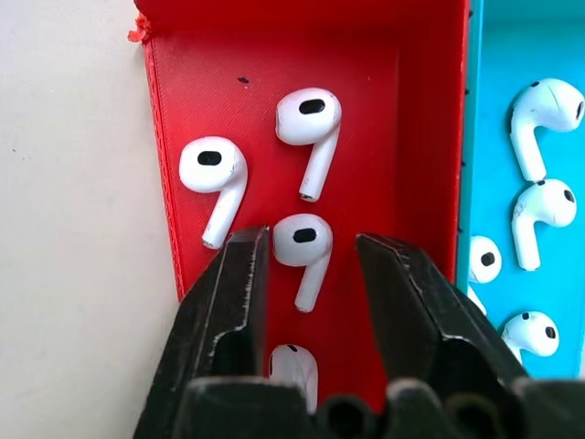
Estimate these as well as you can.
How much distance separates the camera from the spot at (387, 164), in inches? -> Close to 4.3 inches.
I want to know how far the spot at (189, 37) is from the camera. Answer in inches. -> Looks like 3.8 inches.
Could you estimate how far the blue tray at (512, 47) is from the camera, in inches? -> Depth: 4.3 inches.
What is the distance between the blue tray at (512, 47) and the red tray at (375, 100), measured point to point, in inches? -> That's roughly 1.8 inches.
Q: distance between the spot at (175, 18) and the spot at (101, 418), in inches? -> It's about 4.8 inches.
Please report the distance between the lens and the red tray at (375, 100). Answer in inches. -> Close to 4.1 inches.
distance camera the spot at (175, 18)
Answer in inches. -> Close to 3.5 inches.
How far would I have to move to get from the spot at (189, 37) to the spot at (387, 164) in a straight line, in inches? -> Just about 2.6 inches.
